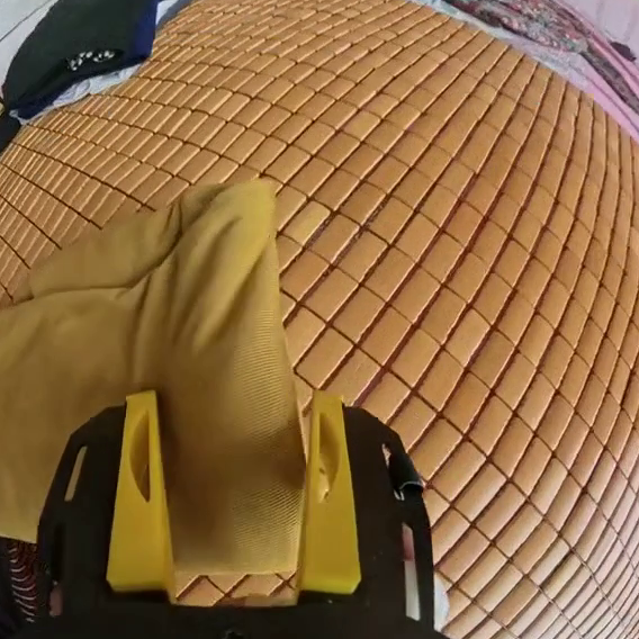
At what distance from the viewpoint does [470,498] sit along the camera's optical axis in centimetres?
18.0

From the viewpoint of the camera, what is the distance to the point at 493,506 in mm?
178

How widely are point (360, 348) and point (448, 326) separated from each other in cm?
6.4

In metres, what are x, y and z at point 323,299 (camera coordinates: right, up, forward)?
(0.003, 0.013, 0.215)

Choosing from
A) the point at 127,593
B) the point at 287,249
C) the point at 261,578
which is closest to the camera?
the point at 127,593

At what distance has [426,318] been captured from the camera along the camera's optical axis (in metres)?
0.21

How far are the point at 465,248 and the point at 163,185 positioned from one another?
247 millimetres

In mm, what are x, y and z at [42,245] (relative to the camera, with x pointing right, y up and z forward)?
(-269, 93, 236)

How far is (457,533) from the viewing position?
6.78 inches

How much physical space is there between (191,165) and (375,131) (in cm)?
16.1

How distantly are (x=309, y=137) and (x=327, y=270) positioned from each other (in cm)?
12.8

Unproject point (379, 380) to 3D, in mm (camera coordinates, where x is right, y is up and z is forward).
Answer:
(39, -37, 200)

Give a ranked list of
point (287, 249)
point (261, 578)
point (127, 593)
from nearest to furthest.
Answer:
point (127, 593) → point (261, 578) → point (287, 249)

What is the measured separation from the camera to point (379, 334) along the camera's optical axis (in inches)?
8.24

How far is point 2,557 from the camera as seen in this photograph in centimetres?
15.3

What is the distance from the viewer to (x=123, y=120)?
11.13 inches

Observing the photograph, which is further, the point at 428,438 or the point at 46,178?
the point at 46,178

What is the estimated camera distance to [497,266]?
22.8cm

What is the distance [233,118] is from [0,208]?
32.3cm

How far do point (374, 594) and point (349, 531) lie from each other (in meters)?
0.02

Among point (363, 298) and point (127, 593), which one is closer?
point (127, 593)

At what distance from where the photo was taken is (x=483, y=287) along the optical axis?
0.731ft
